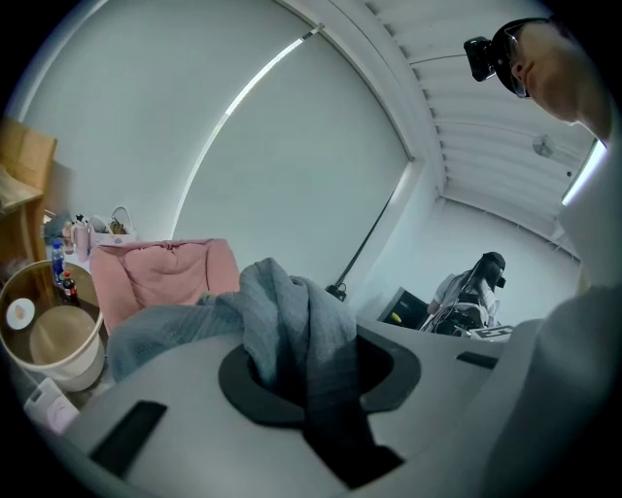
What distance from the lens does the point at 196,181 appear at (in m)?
0.67

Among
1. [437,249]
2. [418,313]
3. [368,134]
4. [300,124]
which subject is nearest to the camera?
[300,124]

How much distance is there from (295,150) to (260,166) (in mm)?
266

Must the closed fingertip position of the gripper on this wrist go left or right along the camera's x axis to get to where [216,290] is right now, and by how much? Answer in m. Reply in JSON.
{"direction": "left", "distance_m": 0.492}

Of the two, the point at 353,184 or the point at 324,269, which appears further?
the point at 324,269

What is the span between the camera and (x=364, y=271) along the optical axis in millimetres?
1607

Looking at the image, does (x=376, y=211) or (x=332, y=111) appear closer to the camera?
(x=332, y=111)

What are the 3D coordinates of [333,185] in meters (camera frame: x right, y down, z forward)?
(0.170, -0.510, 1.158)

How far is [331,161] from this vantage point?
1.05 m

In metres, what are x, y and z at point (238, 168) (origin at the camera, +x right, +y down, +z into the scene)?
(-0.451, -0.470, 0.769)

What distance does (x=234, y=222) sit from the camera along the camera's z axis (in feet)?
2.94

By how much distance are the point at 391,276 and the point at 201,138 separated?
7.936 feet

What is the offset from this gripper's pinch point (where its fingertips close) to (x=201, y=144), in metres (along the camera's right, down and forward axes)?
(-0.635, -0.629, 0.496)

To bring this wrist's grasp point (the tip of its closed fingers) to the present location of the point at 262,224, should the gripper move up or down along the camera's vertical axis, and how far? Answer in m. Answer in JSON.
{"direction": "up", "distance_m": 0.213}

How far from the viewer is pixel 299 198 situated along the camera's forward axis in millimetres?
1065

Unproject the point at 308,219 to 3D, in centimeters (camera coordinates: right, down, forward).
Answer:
(-3.9, -22.3, 118.1)

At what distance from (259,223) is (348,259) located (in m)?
1.09

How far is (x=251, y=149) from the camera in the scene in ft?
2.47

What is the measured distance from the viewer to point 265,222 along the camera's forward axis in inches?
39.79

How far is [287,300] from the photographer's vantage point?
83 mm

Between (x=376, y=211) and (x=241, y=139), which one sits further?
(x=376, y=211)

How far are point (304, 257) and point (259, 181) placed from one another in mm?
751

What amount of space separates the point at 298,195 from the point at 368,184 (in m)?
0.76

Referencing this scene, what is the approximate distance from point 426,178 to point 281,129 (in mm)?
1765

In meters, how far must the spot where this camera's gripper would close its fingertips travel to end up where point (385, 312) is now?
1.94

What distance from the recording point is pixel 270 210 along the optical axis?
0.99 metres

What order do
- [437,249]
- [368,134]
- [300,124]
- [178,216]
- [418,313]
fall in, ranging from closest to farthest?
[178,216] < [300,124] < [368,134] < [418,313] < [437,249]
